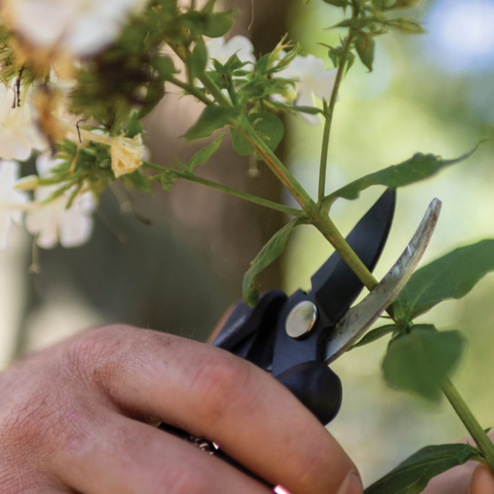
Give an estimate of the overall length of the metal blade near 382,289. Approximately 5.5 cm
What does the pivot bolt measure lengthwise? Approximately 1.3 cm
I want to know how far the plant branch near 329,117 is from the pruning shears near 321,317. Approximately 7.0 cm
